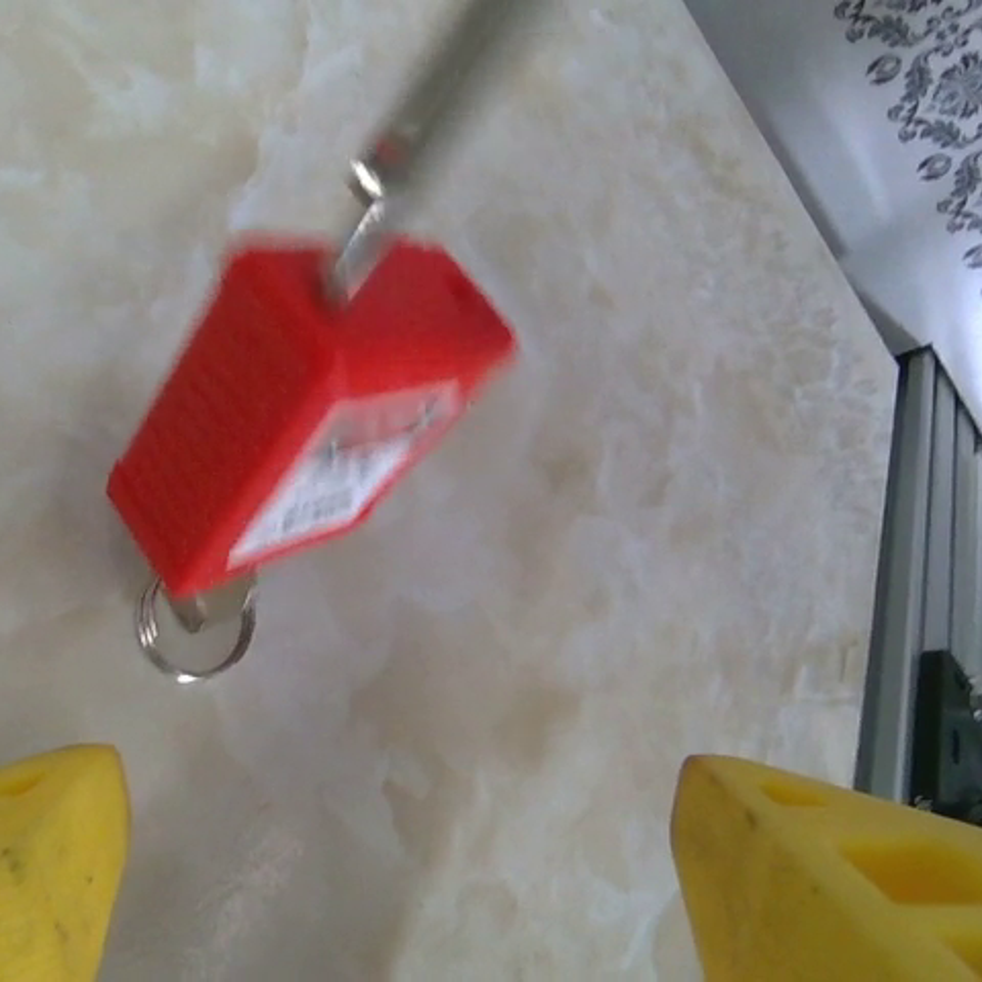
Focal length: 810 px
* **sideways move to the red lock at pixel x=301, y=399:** Left: 11 mm
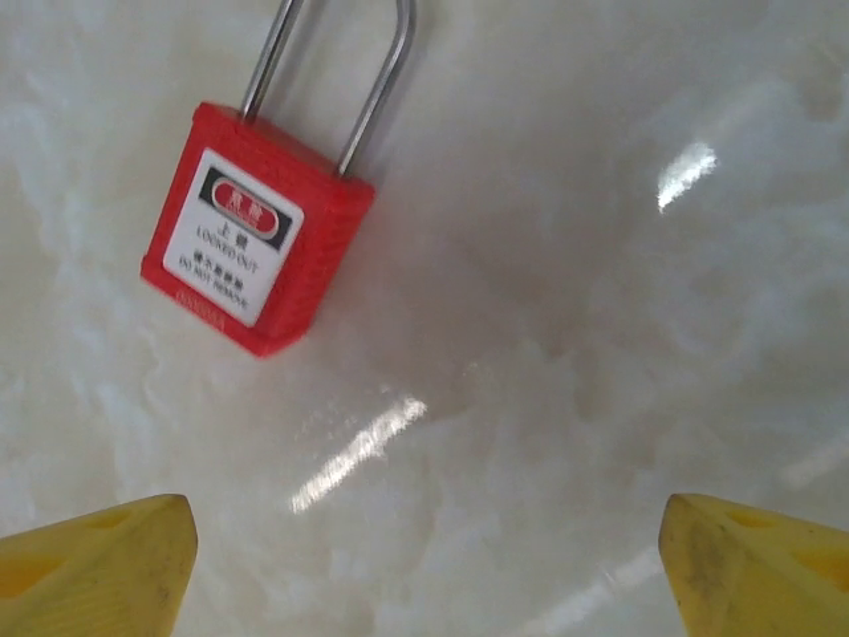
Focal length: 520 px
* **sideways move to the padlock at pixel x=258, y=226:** Left: 37 mm
